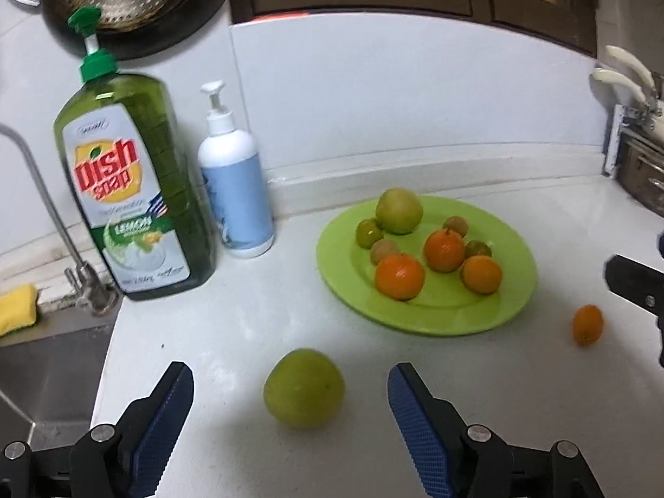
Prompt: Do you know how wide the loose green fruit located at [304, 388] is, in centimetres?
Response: 4.8 centimetres

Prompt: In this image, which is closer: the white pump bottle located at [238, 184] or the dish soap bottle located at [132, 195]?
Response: the dish soap bottle

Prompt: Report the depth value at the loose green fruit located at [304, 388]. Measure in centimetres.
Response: 18.0 centimetres

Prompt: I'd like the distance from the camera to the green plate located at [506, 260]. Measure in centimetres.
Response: 28.2 centimetres

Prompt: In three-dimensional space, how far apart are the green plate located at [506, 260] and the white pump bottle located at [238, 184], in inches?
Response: 10.8 inches

